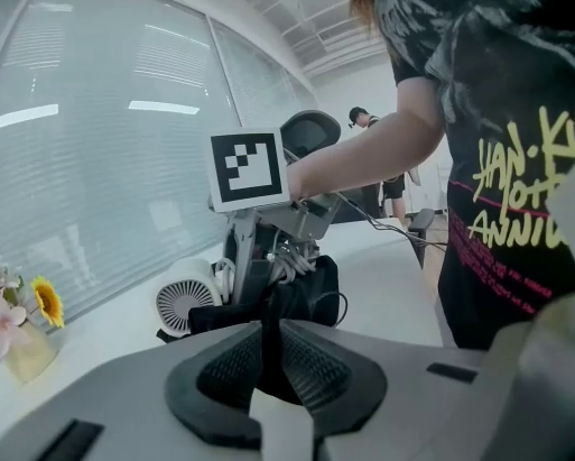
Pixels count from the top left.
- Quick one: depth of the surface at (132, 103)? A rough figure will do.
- 0.35 m.
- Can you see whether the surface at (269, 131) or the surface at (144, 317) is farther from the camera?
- The surface at (144, 317).
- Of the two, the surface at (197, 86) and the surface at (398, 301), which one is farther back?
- The surface at (197, 86).
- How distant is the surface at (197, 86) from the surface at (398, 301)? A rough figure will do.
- 1.02 m.
